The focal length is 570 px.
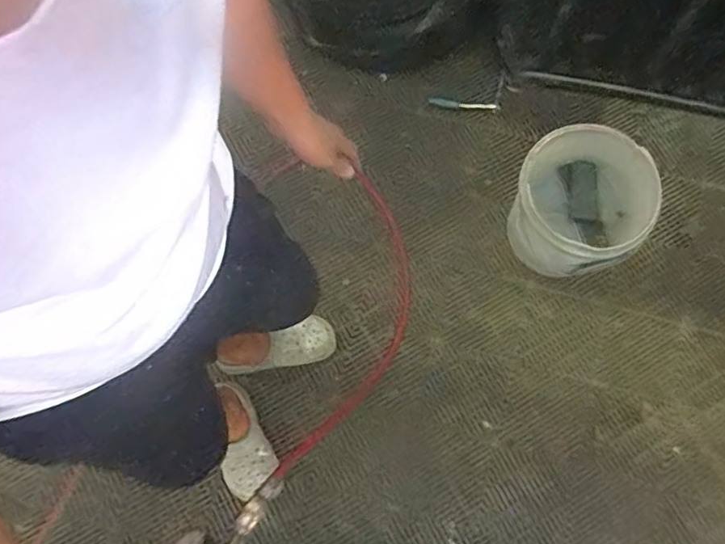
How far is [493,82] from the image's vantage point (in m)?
1.547

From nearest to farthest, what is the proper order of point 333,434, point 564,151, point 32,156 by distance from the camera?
point 32,156 < point 564,151 < point 333,434

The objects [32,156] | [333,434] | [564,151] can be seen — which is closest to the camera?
[32,156]

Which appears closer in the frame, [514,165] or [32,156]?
[32,156]

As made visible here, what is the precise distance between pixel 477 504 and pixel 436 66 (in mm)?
1152

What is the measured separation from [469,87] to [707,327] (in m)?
0.890

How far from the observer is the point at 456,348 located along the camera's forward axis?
1431 millimetres

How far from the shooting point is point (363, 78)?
5.345 feet

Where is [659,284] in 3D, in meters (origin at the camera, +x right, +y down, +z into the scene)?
(0.784, 0.032, 1.429)

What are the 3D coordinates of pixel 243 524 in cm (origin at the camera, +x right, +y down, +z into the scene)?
(-10.7, 23.1, 54.0)

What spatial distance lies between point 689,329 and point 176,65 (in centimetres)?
140.6

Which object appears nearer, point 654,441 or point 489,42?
point 654,441

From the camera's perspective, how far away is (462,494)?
52.82 inches

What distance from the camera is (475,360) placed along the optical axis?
1416 mm

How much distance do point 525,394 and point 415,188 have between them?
62.6cm

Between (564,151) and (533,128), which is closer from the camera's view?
(564,151)

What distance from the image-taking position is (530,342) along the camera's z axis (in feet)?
4.628

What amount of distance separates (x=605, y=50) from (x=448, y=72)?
419 mm

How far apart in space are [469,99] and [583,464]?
1.000 meters

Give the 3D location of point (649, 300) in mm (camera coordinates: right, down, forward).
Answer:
(744, 74, 1410)

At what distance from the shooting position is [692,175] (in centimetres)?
146.1

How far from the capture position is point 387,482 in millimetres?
1406

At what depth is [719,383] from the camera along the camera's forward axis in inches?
51.42
